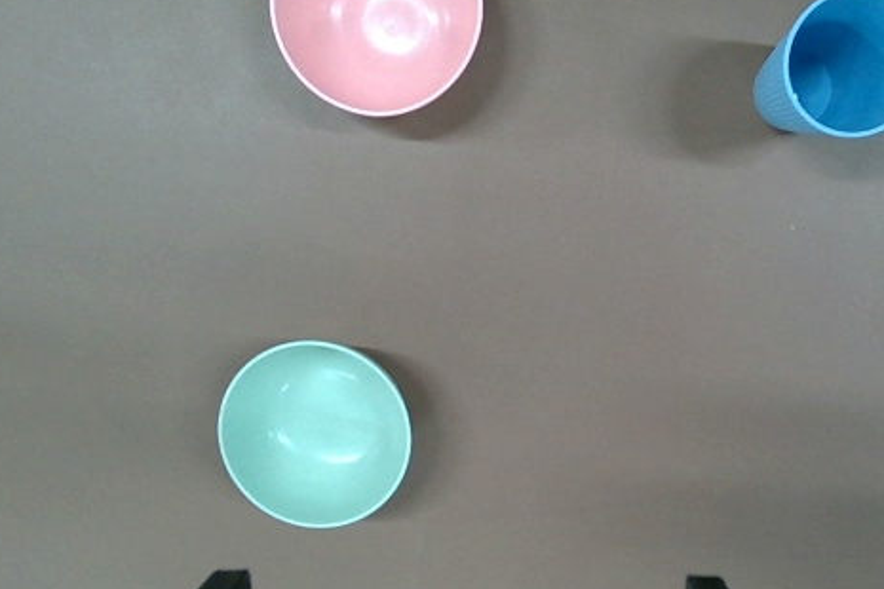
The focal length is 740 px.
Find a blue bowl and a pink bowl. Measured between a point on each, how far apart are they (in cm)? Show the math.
Blue bowl: pixel (314, 420), depth ≈ 55.6 cm
Pink bowl: pixel (377, 6), depth ≈ 50.3 cm
Offset across the image ≈ 29.7 cm
Depth offset = 55.6 − 50.3 = 5.3 cm
Distance = √(offset across the image² + depth offset²) = √(29.7² + 5.3²) = 30.2 cm
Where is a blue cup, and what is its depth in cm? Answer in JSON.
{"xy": [846, 73], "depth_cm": 49.0}
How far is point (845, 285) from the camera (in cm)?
53.8
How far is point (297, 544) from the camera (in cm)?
58.1
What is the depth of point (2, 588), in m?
0.591
